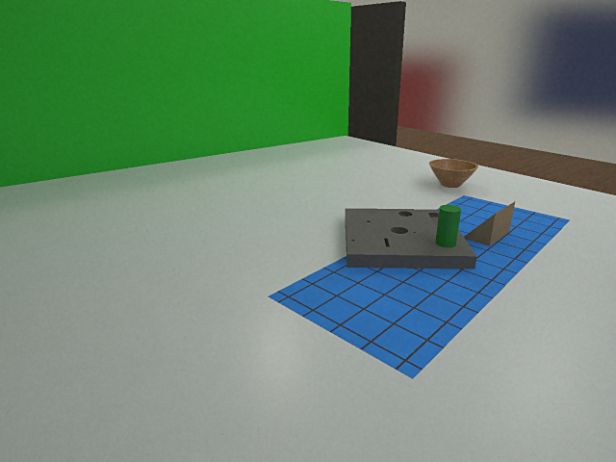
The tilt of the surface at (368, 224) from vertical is 90 degrees.
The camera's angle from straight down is 67 degrees.
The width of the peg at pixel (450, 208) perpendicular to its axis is 3.1 cm.
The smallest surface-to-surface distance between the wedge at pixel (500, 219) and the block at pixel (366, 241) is 1.2 cm.
